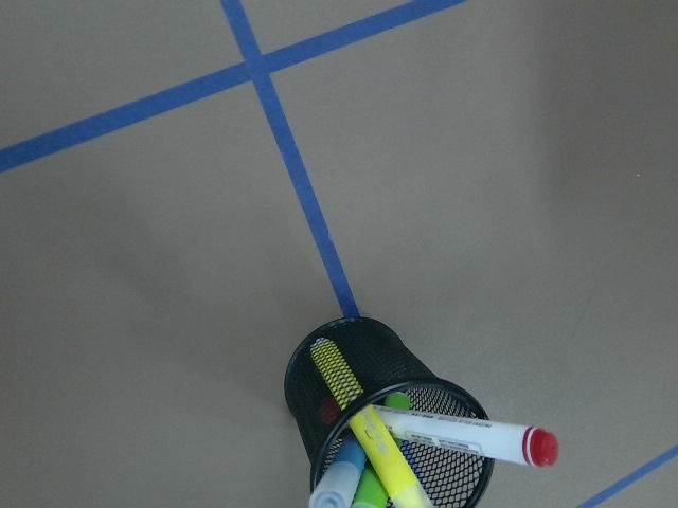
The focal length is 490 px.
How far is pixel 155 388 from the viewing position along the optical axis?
279 mm

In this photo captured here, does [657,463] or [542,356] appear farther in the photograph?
[657,463]

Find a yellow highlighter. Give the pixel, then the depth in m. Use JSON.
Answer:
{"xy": [373, 445], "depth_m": 0.233}

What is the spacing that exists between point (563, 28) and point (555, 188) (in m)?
0.100

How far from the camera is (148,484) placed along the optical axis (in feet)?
0.952

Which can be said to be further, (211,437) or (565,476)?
(565,476)

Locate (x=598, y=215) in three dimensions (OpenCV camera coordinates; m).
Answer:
(0.180, -0.026, 0.340)

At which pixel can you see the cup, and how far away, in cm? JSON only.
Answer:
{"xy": [351, 365], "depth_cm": 26.3}

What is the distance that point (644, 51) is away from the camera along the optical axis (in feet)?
1.060

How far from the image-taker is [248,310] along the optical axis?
0.285 m

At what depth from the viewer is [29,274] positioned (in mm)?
249

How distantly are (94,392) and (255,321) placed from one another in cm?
9.6

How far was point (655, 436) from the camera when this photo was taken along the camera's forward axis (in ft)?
1.321

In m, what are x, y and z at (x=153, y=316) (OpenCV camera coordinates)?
(-0.103, 0.036, 0.270)

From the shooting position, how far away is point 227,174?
26.5 cm

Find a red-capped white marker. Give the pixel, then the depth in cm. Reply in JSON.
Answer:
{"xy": [465, 434], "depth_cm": 21.6}

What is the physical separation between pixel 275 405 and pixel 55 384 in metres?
0.123

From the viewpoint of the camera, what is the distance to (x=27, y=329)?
0.834ft

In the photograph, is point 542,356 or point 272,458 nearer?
point 272,458

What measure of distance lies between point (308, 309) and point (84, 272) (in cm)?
12.4
